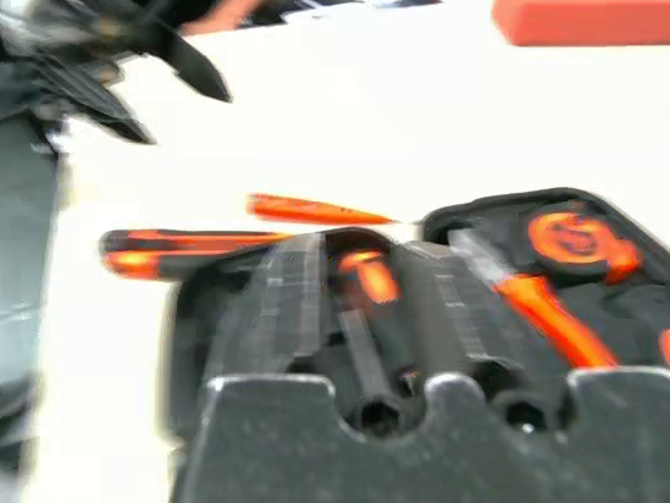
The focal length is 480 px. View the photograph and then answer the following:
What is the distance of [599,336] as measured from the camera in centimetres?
24.5

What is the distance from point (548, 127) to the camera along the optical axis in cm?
43.4

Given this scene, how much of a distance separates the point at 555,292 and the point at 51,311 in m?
0.294

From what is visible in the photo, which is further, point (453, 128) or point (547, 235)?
point (453, 128)

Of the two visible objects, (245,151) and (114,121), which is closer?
(114,121)

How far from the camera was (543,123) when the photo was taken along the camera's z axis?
44.0cm

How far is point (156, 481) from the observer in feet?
0.714

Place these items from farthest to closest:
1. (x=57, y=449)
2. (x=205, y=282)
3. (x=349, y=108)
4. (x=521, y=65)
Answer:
(x=521, y=65)
(x=349, y=108)
(x=205, y=282)
(x=57, y=449)

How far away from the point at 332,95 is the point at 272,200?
18.9 cm

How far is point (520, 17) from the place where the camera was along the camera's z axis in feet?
1.770

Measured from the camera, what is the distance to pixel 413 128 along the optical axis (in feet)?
1.428

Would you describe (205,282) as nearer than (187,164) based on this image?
Yes

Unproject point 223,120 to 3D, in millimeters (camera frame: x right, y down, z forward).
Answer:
(-105, -124, 451)

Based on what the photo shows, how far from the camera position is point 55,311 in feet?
0.944

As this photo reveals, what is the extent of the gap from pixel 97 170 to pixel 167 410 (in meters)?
0.254

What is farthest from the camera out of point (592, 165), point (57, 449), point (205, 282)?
point (592, 165)

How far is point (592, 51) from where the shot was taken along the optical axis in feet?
1.879

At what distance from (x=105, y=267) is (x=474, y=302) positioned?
0.955ft

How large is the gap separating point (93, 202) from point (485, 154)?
314mm

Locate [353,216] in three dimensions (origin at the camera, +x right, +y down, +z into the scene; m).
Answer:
(0.013, -0.025, 0.339)

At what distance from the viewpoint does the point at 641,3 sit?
1.730 ft

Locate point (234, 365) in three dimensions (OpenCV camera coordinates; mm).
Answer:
(-14, 16, 69)
